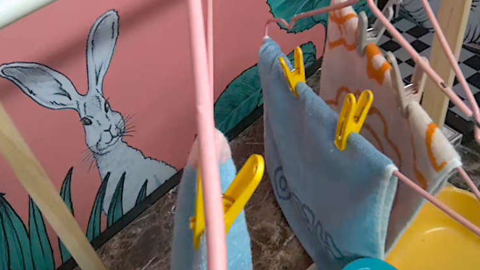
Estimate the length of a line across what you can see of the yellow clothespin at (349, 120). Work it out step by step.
Physical span ≈ 5.3 cm
Opposite edges: (338, 148), (362, 91)
Apparent span = √((362 - 338)² + (148 - 91)²) = 62 px
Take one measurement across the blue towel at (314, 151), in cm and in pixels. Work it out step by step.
Physical span ≈ 24.4 cm
Opposite edges: (258, 62), (382, 258)
Apparent span = √((382 - 258)² + (258 - 62)²) = 232 px
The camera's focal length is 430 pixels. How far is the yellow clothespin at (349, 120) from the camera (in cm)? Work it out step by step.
Distance = focal length × physical span / apparent span = 430 × 5.3 / 62 = 36.8 cm
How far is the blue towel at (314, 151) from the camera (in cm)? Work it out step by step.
Distance = focal length × physical span / apparent span = 430 × 24.4 / 232 = 45.2 cm
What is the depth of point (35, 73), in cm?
53.6
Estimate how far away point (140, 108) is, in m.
0.660
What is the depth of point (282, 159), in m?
0.558
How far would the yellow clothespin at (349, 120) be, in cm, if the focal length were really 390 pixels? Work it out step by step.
Distance = focal length × physical span / apparent span = 390 × 5.3 / 62 = 33.3 cm
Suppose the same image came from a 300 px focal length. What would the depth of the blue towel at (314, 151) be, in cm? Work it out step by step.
Distance = focal length × physical span / apparent span = 300 × 24.4 / 232 = 31.6 cm
